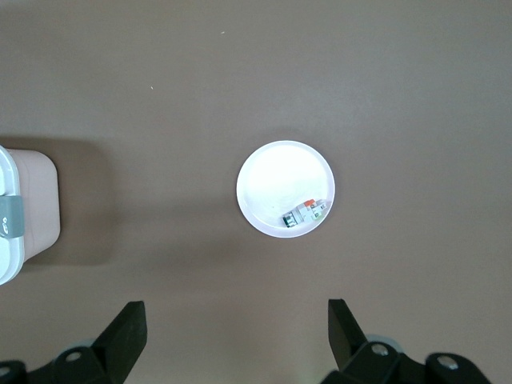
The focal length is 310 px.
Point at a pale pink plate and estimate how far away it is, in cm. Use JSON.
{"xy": [272, 180], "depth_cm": 57.7}
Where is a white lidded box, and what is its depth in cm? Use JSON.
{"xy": [24, 208], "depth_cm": 49.9}
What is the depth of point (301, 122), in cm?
57.5
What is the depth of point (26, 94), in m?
0.59
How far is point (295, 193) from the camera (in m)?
0.58
